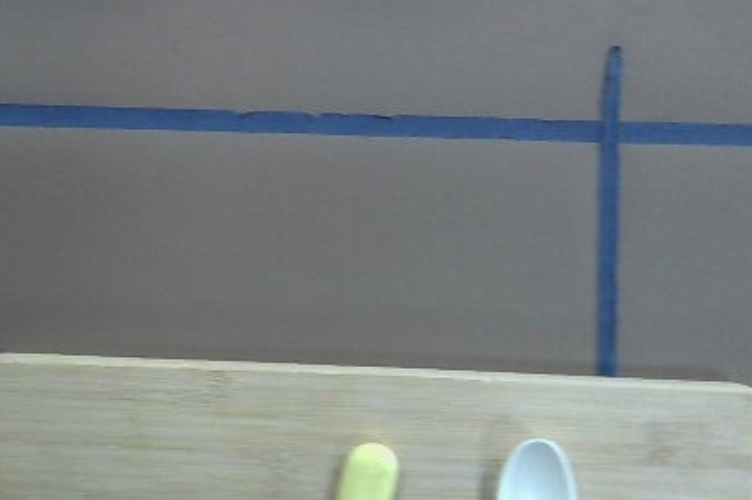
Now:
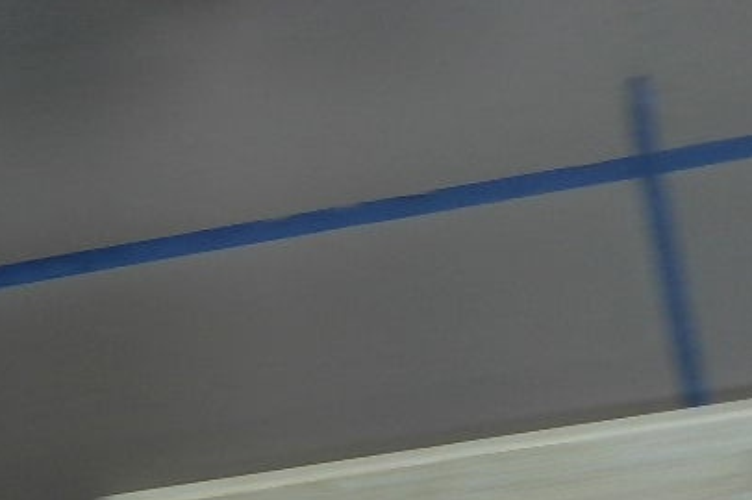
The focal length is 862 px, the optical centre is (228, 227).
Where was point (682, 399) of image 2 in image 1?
[593, 367]
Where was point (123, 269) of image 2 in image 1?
[77, 129]
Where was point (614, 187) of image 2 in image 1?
[563, 147]
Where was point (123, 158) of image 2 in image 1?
[99, 22]
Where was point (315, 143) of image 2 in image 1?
[288, 47]
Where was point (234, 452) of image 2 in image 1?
[149, 333]
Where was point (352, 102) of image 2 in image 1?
[330, 16]
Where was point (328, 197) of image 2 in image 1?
[290, 100]
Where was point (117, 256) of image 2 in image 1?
[74, 116]
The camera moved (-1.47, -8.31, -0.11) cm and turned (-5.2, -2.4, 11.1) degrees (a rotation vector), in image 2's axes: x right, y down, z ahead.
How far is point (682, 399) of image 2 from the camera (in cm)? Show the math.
In image 1: (593, 367)
Lens distortion: small
With the camera's turn undone = (593, 367) rotated by (5.2, 2.4, -11.1) degrees = (646, 213)
Parallax in y = 213 − 399 = -186 px
Pixels from centre = 213 − 227 = -14 px
Depth = (focal length × move down − pixels from centre × move ahead) ÷ parallax = (862 × (-8.31) − (-14) × (-0.11)) ÷ (-186) = (-7163.22 − 1.54) ÷ (-186) = -7164.76 ÷ (-186) = 38.5 cm
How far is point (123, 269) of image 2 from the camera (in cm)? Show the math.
In image 1: (77, 129)
Lens distortion: small
With the camera's turn undone = (77, 129) rotated by (5.2, 2.4, -11.1) degrees = (88, 78)
Parallax in y = 78 − 269 = -191 px
Pixels from centre = 78 − 227 = -149 px
Depth = (focal length × move down − pixels from centre × move ahead) ÷ parallax = (862 × (-8.31) − (-149) × (-0.11)) ÷ (-191) = (-7163.22 − 16.39) ÷ (-191) = -7179.61 ÷ (-191) = 37.6 cm
